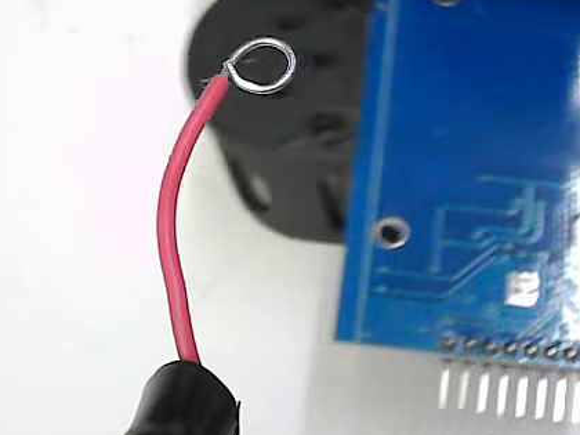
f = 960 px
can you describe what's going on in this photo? a red wire with a metal loop at its end sticks up from a black piece at the bottom of the view. behind it there's a blue circuit board with a row of metal pins along its lower edge, plus a dark rounded object partly under it. the background is a plain pale surface.
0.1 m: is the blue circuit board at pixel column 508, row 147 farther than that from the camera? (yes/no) yes
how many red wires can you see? just one
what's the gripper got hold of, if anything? looks like a red wire
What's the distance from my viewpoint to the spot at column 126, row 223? about 0.345 m
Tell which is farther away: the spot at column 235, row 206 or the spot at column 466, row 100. the spot at column 235, row 206
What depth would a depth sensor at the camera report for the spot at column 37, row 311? about 0.337 m
